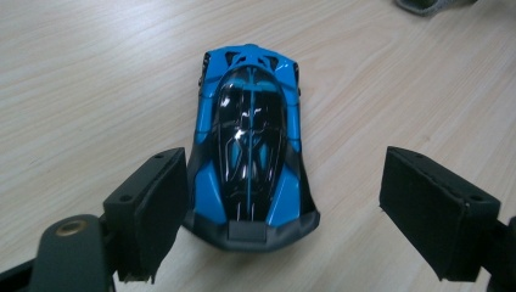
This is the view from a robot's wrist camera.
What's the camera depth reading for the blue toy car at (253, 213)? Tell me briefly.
The estimated depth of the blue toy car at (253, 213) from the camera is 0.13 m.
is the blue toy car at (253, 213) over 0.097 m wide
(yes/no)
no
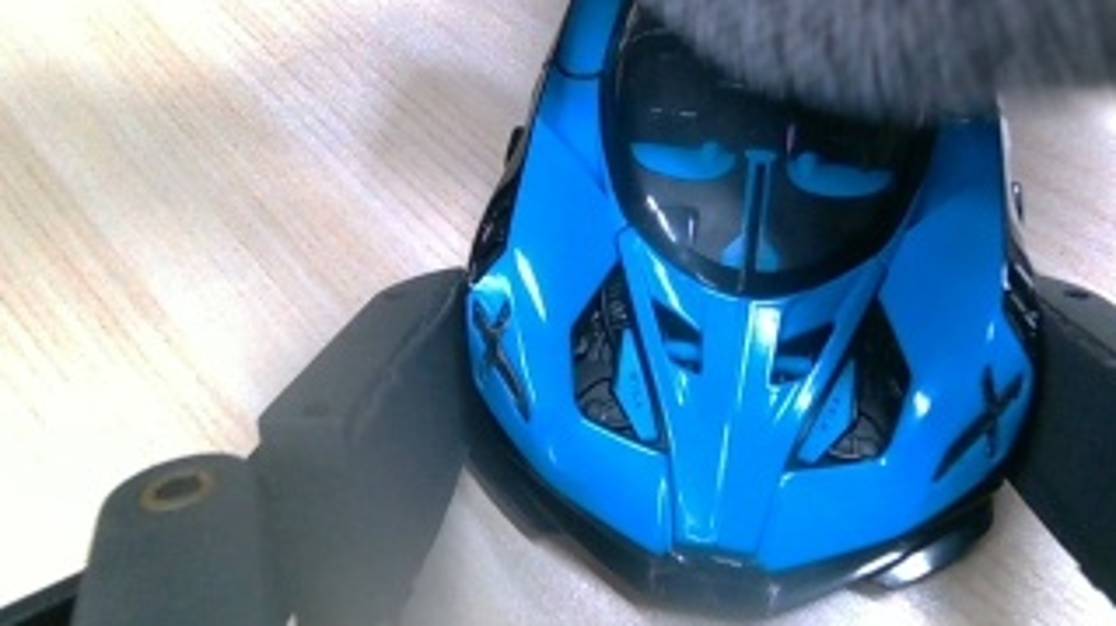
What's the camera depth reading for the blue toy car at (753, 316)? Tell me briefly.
The estimated depth of the blue toy car at (753, 316) from the camera is 0.09 m.
